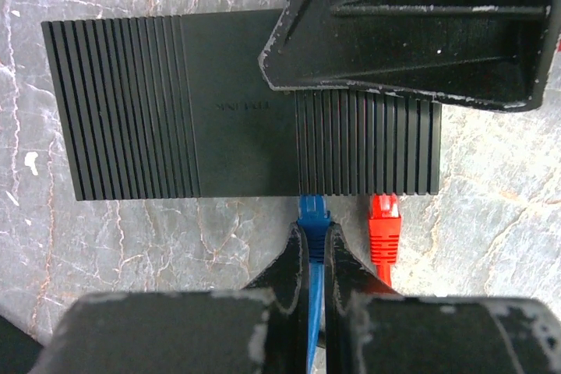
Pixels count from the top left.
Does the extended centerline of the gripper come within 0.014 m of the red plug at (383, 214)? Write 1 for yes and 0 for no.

0

